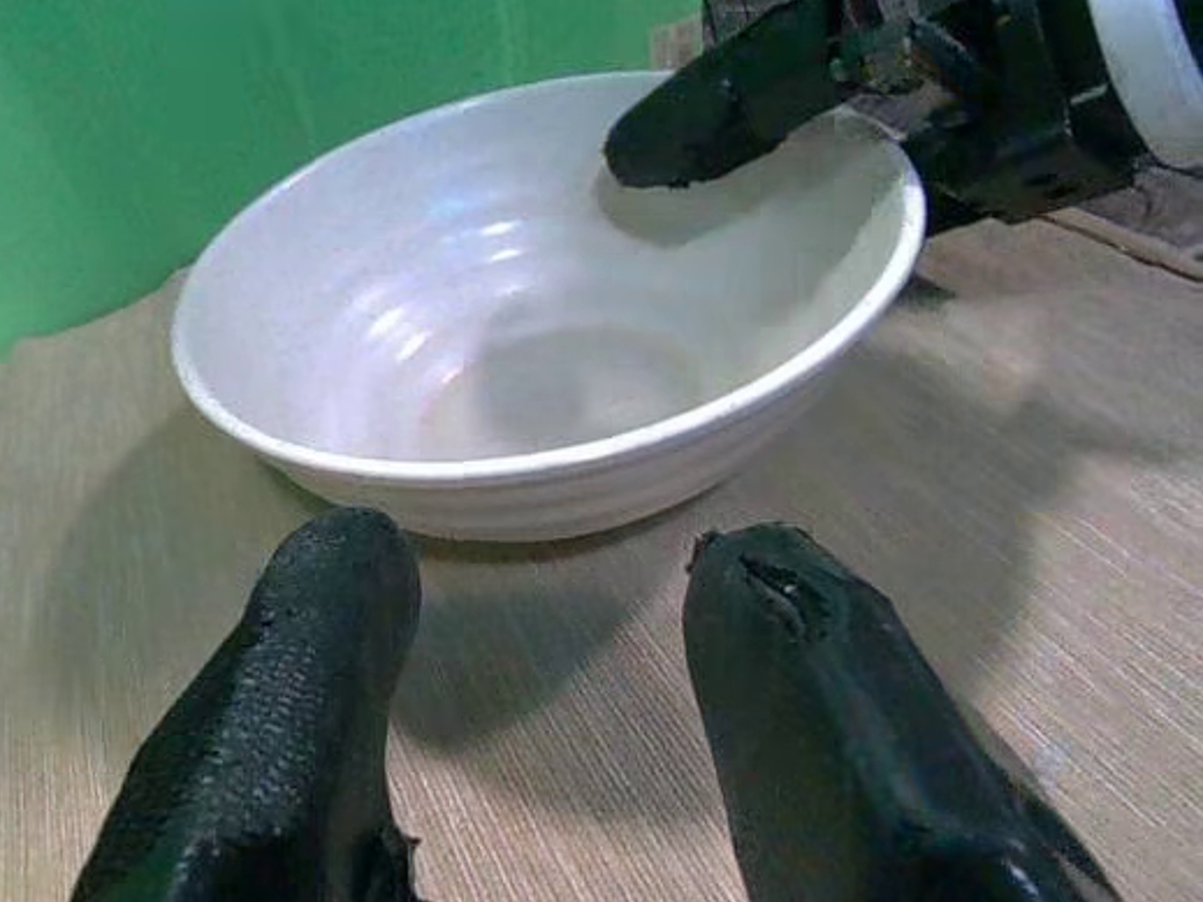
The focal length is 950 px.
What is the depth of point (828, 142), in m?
0.217
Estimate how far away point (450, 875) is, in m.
0.178
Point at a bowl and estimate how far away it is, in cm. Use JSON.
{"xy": [511, 362], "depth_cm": 27.6}
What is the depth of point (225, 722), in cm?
6.4
